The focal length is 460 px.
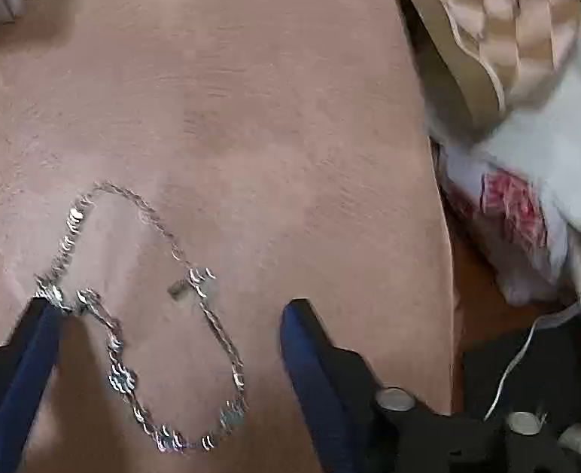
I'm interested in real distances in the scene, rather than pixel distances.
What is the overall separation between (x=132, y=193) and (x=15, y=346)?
0.199 ft

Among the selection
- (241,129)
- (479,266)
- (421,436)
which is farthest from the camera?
(479,266)

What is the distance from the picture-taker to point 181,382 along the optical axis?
0.121 m

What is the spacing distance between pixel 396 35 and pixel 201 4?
75 millimetres

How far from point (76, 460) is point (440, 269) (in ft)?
0.402

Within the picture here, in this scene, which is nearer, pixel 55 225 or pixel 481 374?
pixel 55 225

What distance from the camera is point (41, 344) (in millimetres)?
90

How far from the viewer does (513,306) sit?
614mm

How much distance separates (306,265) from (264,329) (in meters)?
0.022

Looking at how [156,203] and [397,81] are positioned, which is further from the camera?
[397,81]

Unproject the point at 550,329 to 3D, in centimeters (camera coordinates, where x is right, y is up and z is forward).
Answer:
(37.4, -13.5, 57.3)

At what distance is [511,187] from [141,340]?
1.539 ft

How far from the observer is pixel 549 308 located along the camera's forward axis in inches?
22.86

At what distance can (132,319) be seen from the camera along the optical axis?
122 millimetres

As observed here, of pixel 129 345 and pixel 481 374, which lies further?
pixel 481 374

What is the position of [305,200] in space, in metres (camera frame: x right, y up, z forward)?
(0.005, 0.011, 0.140)

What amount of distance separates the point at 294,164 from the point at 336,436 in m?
0.085

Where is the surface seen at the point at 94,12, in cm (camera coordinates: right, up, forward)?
(-6.8, 8.2, 14.3)

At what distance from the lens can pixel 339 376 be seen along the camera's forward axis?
0.092m

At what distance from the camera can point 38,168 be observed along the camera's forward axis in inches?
4.98

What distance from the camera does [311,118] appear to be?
0.483 feet

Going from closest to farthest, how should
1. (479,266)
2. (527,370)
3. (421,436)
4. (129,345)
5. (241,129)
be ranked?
(421,436) → (129,345) → (241,129) → (527,370) → (479,266)

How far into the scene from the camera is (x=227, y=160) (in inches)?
5.45
